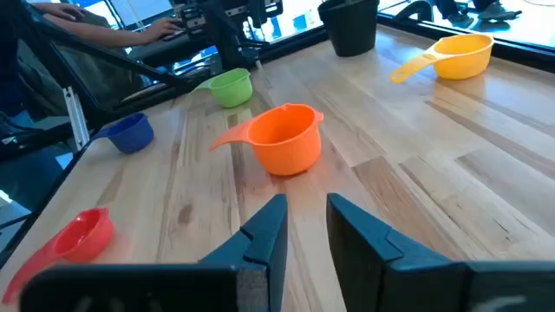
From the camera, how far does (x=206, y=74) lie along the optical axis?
0.691 meters

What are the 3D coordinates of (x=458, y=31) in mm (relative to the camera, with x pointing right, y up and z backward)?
(301, 215, -477)

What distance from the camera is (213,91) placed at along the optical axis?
0.519 meters

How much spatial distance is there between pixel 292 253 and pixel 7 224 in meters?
0.479

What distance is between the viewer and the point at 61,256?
0.968 ft

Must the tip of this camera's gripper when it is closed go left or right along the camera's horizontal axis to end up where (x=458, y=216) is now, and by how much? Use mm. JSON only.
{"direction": "right", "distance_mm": 135}

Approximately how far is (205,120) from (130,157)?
148 mm

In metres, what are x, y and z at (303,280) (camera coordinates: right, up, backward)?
(0.017, -0.101, -0.229)

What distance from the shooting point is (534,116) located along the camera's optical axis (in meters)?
0.294

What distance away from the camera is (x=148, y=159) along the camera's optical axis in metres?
0.475

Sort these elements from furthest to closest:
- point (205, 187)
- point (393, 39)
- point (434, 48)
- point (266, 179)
point (393, 39)
point (434, 48)
point (205, 187)
point (266, 179)

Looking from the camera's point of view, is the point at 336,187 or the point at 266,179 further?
the point at 266,179

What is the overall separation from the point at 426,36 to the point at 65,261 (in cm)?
65.9

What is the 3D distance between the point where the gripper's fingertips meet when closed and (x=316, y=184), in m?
0.204

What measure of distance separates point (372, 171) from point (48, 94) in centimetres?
129.2

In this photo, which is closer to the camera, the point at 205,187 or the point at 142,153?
the point at 205,187

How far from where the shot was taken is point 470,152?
0.282 metres

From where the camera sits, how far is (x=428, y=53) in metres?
0.389

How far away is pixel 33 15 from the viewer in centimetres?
55.8

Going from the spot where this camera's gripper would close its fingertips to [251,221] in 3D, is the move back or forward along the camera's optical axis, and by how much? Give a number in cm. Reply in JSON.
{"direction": "back", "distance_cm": 3.0}

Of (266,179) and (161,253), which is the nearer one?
(161,253)

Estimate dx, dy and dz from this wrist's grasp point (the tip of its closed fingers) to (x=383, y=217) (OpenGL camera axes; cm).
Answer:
(8.0, -3.6, -14.4)

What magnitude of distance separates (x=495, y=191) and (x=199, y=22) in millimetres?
496

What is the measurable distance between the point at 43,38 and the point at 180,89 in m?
0.280

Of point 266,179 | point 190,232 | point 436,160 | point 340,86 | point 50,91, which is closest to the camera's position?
point 436,160

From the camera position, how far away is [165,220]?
33.9cm

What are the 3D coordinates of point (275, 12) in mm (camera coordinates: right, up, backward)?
(-14, 270, -524)
